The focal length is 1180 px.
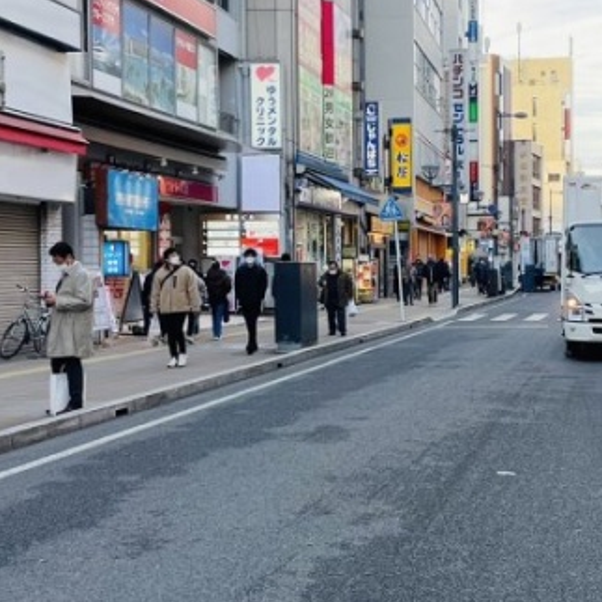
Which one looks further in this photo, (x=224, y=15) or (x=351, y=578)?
(x=224, y=15)

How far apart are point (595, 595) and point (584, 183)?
1466cm

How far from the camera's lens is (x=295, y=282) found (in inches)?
834

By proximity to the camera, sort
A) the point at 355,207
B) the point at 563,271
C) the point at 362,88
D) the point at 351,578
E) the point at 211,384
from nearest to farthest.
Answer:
the point at 351,578 → the point at 211,384 → the point at 563,271 → the point at 355,207 → the point at 362,88

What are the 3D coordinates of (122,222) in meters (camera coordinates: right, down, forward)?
(-3.77, -1.67, 25.47)

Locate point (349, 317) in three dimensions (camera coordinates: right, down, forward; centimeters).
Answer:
(141, 48, 3403)

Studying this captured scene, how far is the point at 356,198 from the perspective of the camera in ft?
148

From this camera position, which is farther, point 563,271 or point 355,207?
point 355,207

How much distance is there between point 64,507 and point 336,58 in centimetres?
3714

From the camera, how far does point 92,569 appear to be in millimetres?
6230

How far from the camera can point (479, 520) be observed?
7.10 meters

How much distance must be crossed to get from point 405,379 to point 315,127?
2581 centimetres

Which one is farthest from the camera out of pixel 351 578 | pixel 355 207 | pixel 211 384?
pixel 355 207

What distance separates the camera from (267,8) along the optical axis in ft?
121

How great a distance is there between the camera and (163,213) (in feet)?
103

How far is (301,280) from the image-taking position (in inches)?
837

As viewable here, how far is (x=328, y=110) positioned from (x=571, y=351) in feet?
78.2

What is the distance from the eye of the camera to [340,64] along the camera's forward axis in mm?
44204

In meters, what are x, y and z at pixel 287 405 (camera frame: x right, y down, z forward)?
(-0.14, 1.18, 13.37)

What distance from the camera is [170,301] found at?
1747 cm

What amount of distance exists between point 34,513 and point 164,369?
953 centimetres

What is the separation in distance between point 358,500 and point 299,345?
43.8ft

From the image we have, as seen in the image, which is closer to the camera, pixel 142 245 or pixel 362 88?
pixel 142 245
